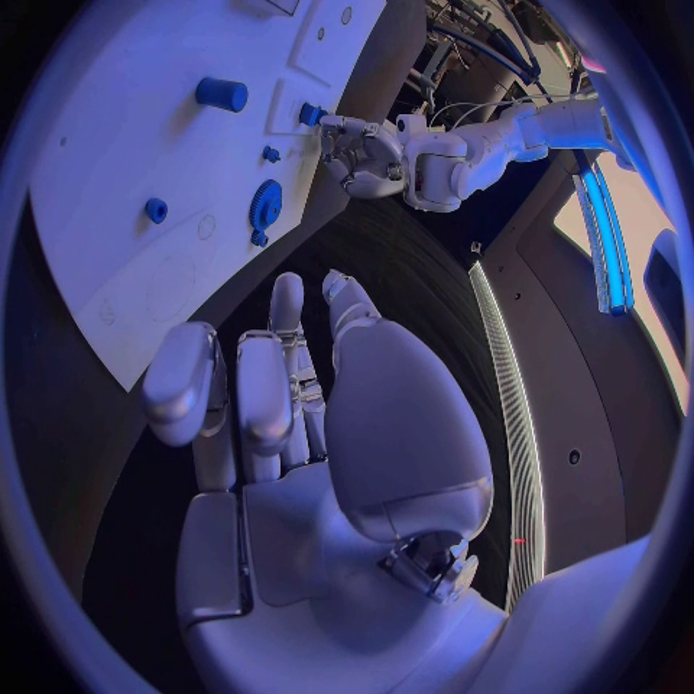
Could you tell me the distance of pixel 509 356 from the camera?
1316 millimetres

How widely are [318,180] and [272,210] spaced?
0.654ft

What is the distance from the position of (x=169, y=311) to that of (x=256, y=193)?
0.157 metres

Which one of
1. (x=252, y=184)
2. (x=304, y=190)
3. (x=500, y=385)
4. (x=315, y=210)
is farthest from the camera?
(x=500, y=385)

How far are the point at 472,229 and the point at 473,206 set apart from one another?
0.287m

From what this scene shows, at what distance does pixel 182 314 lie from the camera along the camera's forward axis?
0.187 meters

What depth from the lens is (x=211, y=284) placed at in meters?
0.219

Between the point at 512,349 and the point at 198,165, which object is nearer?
the point at 198,165

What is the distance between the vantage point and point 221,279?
0.782 ft

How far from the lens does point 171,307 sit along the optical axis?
163mm

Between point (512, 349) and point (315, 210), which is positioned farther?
point (512, 349)

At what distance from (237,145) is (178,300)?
5.73 inches

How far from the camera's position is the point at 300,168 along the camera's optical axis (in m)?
0.267

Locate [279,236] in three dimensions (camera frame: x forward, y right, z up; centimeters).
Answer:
(34.4, -11.9, 17.2)

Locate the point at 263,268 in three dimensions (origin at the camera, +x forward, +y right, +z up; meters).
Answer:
(0.372, -0.160, 0.130)

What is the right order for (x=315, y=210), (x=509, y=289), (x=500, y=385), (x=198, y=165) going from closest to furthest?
(x=198, y=165), (x=315, y=210), (x=500, y=385), (x=509, y=289)

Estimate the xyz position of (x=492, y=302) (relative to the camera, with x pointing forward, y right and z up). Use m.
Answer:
(1.781, 1.692, 0.395)

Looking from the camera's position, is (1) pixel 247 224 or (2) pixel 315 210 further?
(2) pixel 315 210

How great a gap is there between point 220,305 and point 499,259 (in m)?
2.975

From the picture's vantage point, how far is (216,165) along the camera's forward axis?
0.420ft

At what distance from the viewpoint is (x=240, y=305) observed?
347 millimetres

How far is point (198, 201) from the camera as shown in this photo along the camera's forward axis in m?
0.134

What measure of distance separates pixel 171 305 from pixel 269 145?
0.186 meters
